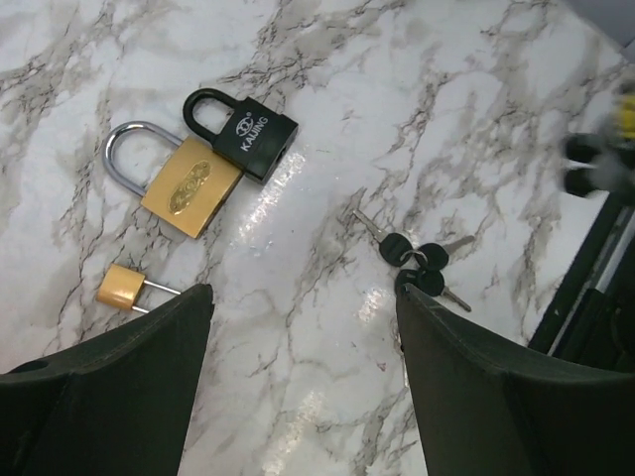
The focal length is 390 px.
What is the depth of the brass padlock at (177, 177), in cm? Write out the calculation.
Actual size ≈ 10.3 cm
Edges: (110, 133), (220, 206)
Size in pixels = √((220 − 110)² + (206 − 133)²) = 132 px
Distance = focal length × actual size / size in pixels = 390 × 10.3 / 132 = 30.4 cm
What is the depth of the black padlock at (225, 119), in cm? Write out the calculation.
Actual size ≈ 9.0 cm
Edges: (190, 96), (282, 155)
Size in pixels = √((282 − 190)² + (155 − 96)²) = 109 px
Distance = focal length × actual size / size in pixels = 390 × 9.0 / 109 = 32.2 cm
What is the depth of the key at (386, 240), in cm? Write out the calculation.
Actual size ≈ 6.2 cm
Edges: (356, 209), (406, 260)
Size in pixels = √((406 − 356)² + (260 − 209)²) = 71 px
Distance = focal length × actual size / size in pixels = 390 × 6.2 / 71 = 34.1 cm
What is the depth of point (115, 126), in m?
0.310
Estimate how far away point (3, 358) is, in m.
0.279
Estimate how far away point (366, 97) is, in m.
0.352
